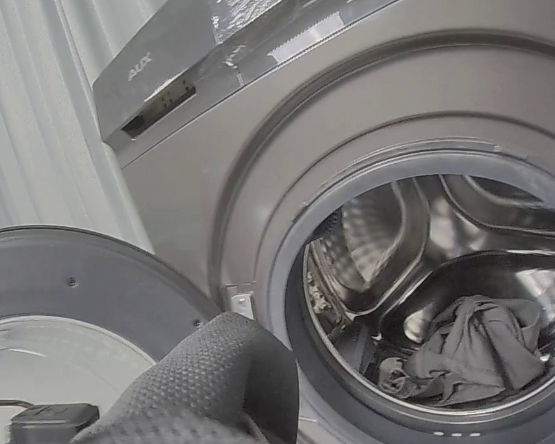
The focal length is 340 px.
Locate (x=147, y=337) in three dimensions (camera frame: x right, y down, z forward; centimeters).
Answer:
(-12.1, 11.1, 29.4)

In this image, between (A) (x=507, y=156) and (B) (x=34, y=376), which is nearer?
(A) (x=507, y=156)

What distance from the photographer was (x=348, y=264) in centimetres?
60.9

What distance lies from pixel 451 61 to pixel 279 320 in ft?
0.858

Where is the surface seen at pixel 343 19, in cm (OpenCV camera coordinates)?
(4.9, -13.6, 21.3)

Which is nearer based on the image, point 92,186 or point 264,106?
point 264,106

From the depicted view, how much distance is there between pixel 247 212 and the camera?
12.47 inches

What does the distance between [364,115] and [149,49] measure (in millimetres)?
222

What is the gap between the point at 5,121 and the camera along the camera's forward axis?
5.170ft

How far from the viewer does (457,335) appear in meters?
0.406

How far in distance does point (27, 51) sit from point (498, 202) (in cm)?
190.2

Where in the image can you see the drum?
(474, 350)

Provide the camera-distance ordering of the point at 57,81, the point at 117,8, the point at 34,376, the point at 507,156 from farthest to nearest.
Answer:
1. the point at 57,81
2. the point at 117,8
3. the point at 34,376
4. the point at 507,156

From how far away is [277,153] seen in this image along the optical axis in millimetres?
281

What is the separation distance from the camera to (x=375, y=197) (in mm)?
544

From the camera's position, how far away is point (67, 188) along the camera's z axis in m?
1.360

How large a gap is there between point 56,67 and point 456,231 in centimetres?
153.5

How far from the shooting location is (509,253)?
0.456 meters
